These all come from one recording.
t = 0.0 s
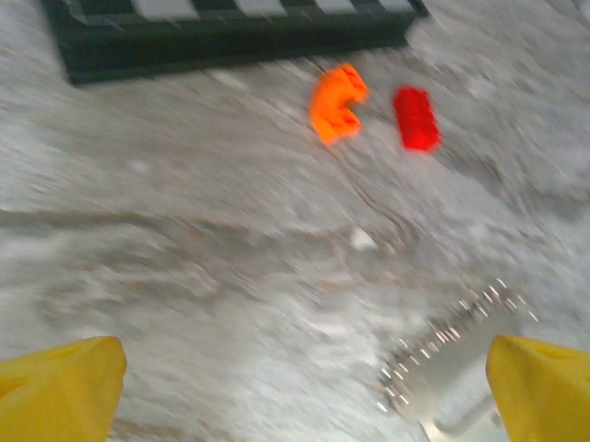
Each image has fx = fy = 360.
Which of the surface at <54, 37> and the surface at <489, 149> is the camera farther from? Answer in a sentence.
That's the surface at <489, 149>.
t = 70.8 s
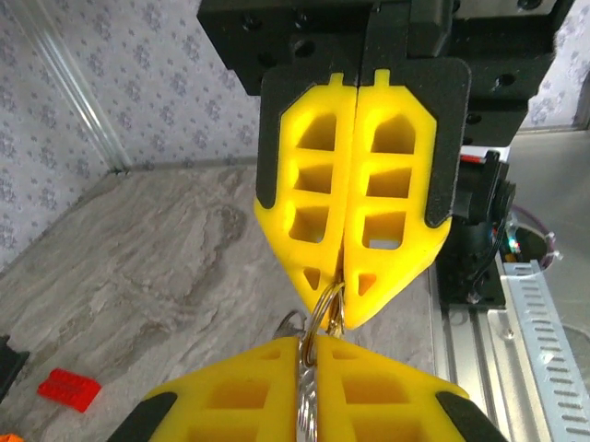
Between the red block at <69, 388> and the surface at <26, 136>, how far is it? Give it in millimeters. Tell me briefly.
Roughly 549 mm.
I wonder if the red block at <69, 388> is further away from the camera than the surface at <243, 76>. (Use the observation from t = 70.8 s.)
Yes
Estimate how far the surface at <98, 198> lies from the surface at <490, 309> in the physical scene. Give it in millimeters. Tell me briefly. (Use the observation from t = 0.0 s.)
Straight line: 328 mm.
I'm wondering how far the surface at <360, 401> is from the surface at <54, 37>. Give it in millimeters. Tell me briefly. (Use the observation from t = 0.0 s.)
About 316 mm.
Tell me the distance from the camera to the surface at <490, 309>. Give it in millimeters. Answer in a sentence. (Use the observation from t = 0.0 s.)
The surface at <490, 309> sits about 318 mm away.
